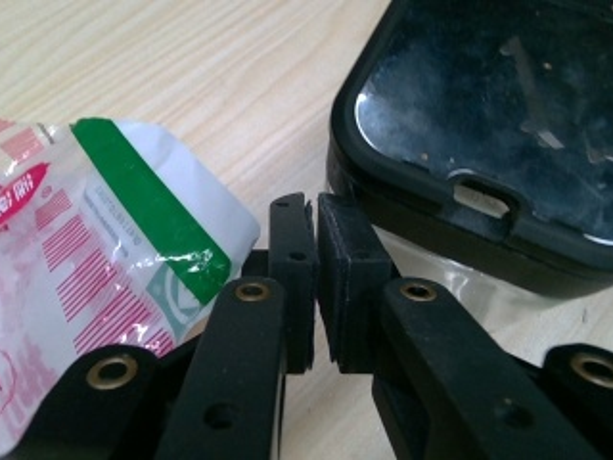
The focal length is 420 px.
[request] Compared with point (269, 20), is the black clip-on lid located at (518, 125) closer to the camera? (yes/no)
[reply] yes
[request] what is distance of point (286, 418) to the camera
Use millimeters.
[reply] 145 mm
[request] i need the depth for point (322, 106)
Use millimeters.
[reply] 204 mm
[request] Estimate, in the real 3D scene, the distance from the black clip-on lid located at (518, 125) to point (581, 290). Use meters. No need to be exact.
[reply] 0.06 m
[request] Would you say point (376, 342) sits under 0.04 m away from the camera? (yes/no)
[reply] no
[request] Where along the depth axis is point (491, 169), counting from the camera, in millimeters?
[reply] 123 mm
